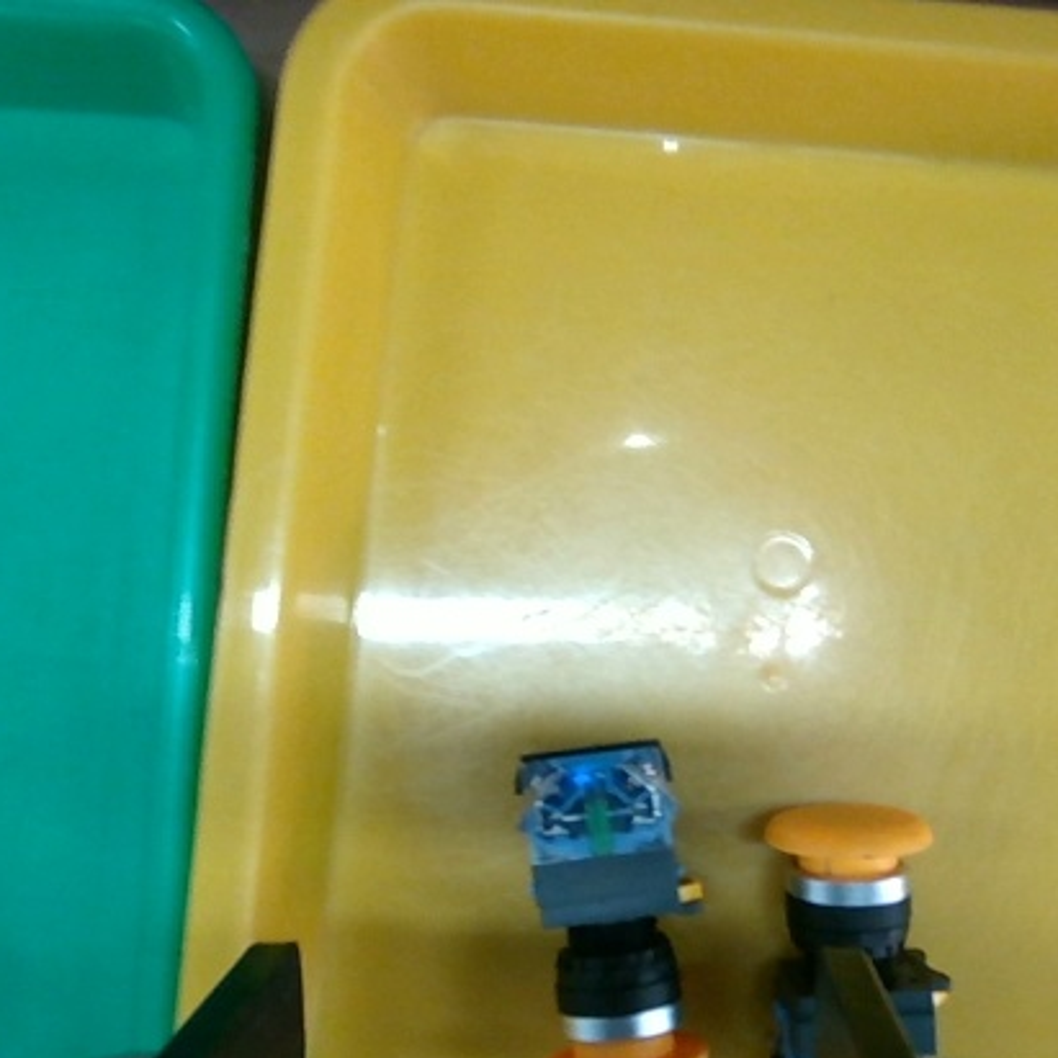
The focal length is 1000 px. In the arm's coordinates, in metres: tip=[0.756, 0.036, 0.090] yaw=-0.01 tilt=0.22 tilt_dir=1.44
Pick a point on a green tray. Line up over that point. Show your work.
Green tray: pixel (27, 186)
Where the gripper would land: (574, 916)
Gap right in the picture: about -0.144 m
Gap up in the picture: about 0.186 m
Picture right, in the arm's axes = (cos(yaw), sin(yaw)) = (cos(-0.01), sin(-0.01)) = (1.000, -0.010)
Picture up, in the arm's axes = (-sin(yaw), cos(yaw)) = (0.010, 1.000)
Move = gap right * picture right + gap up * picture up = -0.144 * (1.000, -0.010) + 0.186 * (0.010, 1.000) = (-0.142, 0.187) m
Goal = tip + move = (0.756, 0.036) + (-0.142, 0.187) = (0.614, 0.223) m
Distance to move = sqrt((-0.142)^2 + 0.187^2) = 0.235 m
Lined up already (within 0.02 m)? 0.235 >= 0.02, so no
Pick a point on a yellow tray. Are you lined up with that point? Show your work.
Yellow tray: pixel (835, 397)
Where the gripper would land: (574, 916)
Gap right in the picture: about 0.069 m
Gap up in the picture: about 0.128 m
Picture right, in the arm's axes = (cos(yaw), sin(yaw)) = (cos(-0.01), sin(-0.01)) = (1.000, -0.010)
Picture up, in the arm's axes = (-sin(yaw), cos(yaw)) = (0.010, 1.000)
Move = gap right * picture right + gap up * picture up = 0.069 * (1.000, -0.010) + 0.128 * (0.010, 1.000) = (0.070, 0.127) m
Goal = tip + move = (0.756, 0.036) + (0.070, 0.127) = (0.826, 0.163) m
Distance to move = sqrt(0.070^2 + 0.127^2) = 0.145 m
Lined up (within 0.02 m)? 0.145 >= 0.02, so no
